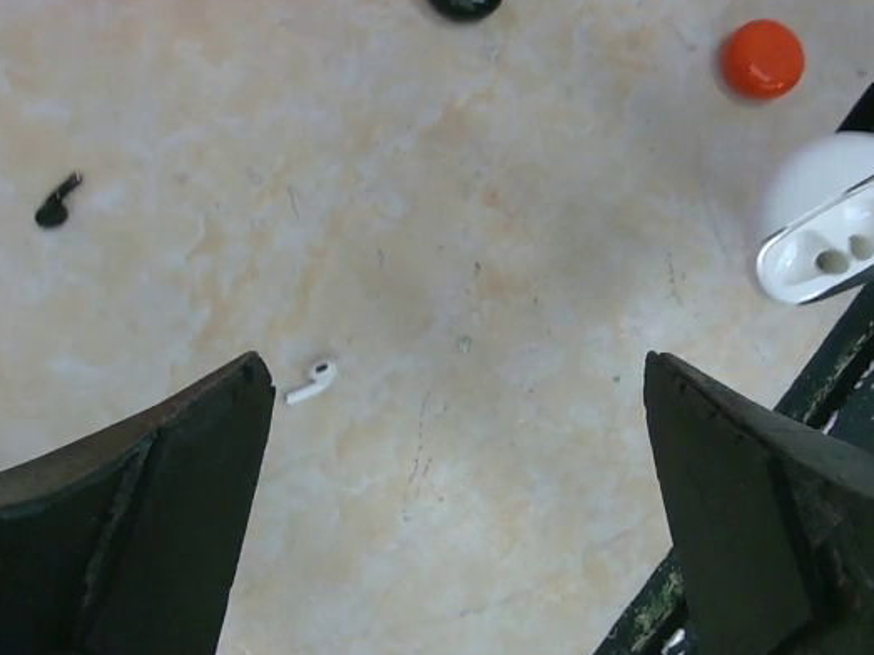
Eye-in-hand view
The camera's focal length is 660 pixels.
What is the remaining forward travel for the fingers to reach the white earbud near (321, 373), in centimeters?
10.5 cm from the fingertips.
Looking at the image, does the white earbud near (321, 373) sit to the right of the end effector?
no
